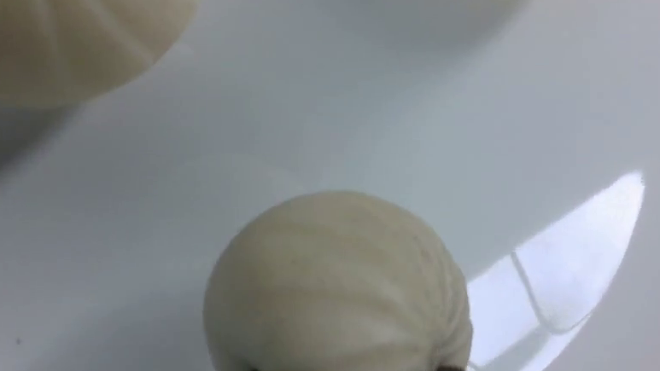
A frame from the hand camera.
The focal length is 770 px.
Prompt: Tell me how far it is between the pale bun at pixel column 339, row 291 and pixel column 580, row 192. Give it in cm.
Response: 9.8

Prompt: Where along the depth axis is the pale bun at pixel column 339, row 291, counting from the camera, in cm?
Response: 10.6

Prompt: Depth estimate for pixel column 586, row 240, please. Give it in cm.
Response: 18.6

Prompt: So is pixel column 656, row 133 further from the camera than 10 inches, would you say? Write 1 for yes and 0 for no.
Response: 0

